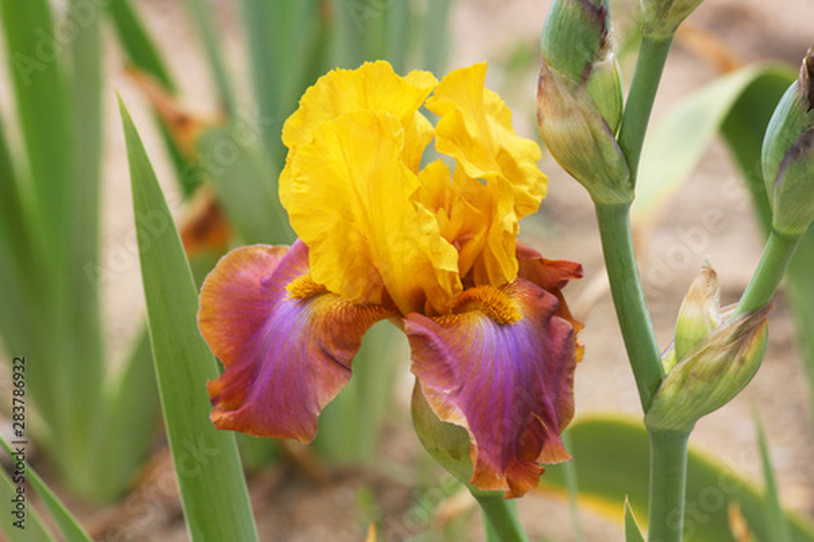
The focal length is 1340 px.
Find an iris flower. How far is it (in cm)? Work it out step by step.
Pixel: (401, 274)
Opposite edges: (336, 72), (476, 485)
Size in pixels = √((476 − 336)² + (485 − 72)²) = 436 px
Actual size ≈ 11.1 cm
Depth = focal length × actual size ÷ size in pixels = 1340 × 11.1 ÷ 436 = 34.1 cm
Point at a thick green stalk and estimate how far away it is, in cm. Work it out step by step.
Pixel: (630, 300)
Opposite edges: (609, 205), (647, 409)
Size in pixels = √((647 − 609)² + (409 − 205)²) = 208 px
Actual size ≈ 5.2 cm
Depth = focal length × actual size ÷ size in pixels = 1340 × 5.2 ÷ 208 = 33.5 cm
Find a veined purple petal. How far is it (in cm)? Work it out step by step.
Pixel: (500, 380)
Opposite edges: (477, 288), (526, 490)
Size in pixels = √((526 − 477)² + (490 − 288)²) = 208 px
Actual size ≈ 4.9 cm
Depth = focal length × actual size ÷ size in pixels = 1340 × 4.9 ÷ 208 = 31.6 cm
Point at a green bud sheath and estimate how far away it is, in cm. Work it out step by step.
Pixel: (582, 139)
Opposite edges: (541, 69), (621, 202)
Size in pixels = √((621 − 541)² + (202 − 69)²) = 155 px
Actual size ≈ 3.8 cm
Depth = focal length × actual size ÷ size in pixels = 1340 × 3.8 ÷ 155 = 32.9 cm
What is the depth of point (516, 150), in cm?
34.9
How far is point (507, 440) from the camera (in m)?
0.31
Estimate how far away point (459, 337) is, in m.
0.33
